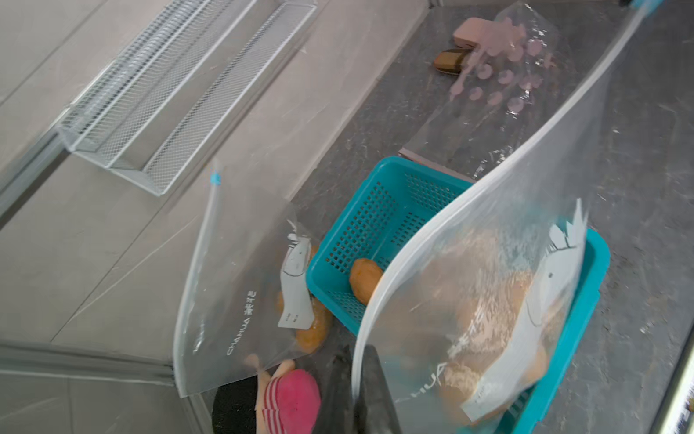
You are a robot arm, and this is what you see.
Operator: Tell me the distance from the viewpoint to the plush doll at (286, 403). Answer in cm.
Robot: 47.0 centimeters.
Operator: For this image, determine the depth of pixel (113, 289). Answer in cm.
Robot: 60.4 centimeters.
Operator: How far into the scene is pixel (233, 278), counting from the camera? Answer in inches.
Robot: 14.4 inches.
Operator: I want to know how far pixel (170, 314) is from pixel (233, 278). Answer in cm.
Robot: 45.2 centimeters.
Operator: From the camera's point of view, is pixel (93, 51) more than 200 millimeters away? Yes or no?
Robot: Yes.
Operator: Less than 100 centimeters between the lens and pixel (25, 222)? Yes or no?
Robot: Yes.
